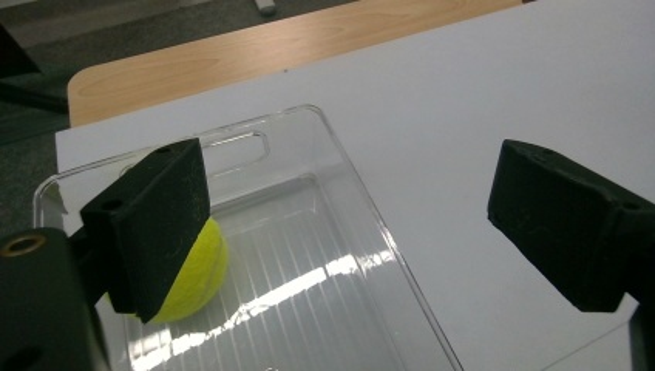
### Which is closer to where the photo was taken from, the point at column 626, row 300 or the point at column 99, row 90?
A) the point at column 626, row 300
B) the point at column 99, row 90
A)

### Need the farther of the point at column 425, row 180 and the point at column 430, row 56 from the camera.
A) the point at column 425, row 180
B) the point at column 430, row 56
B)

### Out of the tray at column 297, row 246 and the point at column 93, row 124, which is closer in?
A) the point at column 93, row 124
B) the tray at column 297, row 246
B)

### Give the depth of the point at column 419, row 234 relative to the camera.
A) 24.2 cm
B) 11.1 cm
C) 5.1 cm
D) 52.6 cm
A)

### Distance from the point at column 425, row 180 to the tray at column 297, row 246?
A) 11.3 cm
B) 37.3 cm
C) 20.5 cm
A)

### Work out how far the point at column 95, row 70 is from the camera's viewpoint.
A) 66.0 cm
B) 34.6 cm
C) 18.1 cm
D) 9.5 cm
B)

